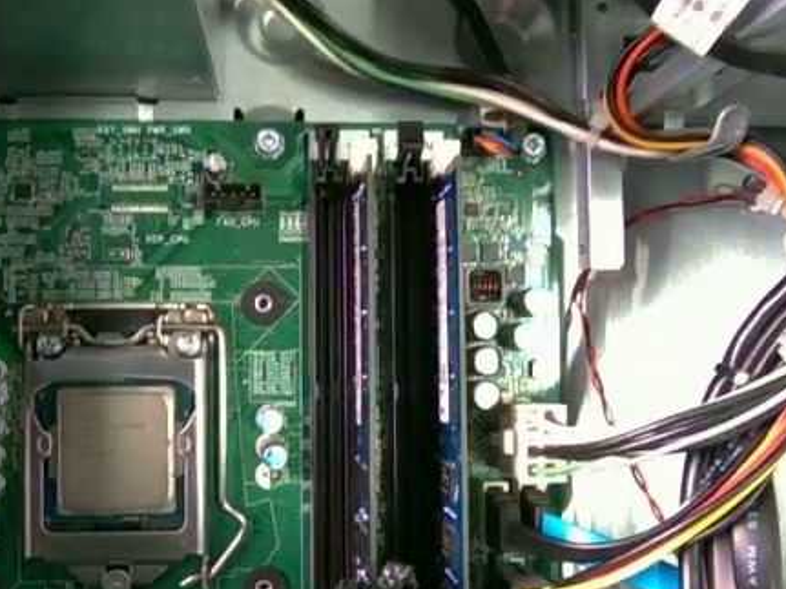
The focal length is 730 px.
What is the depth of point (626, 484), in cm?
20.5
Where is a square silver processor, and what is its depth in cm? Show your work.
Pixel: (115, 431)
Edge pixels: (116, 387), (116, 515)
Size in the image = 515 - 387 = 128 px
Actual size ~ 3.2 cm
Distance from the camera = focal length * actual size / size in the image = 730 * 3.2 / 128 = 18.2 cm
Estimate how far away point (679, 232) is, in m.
0.22
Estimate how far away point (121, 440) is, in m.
0.18
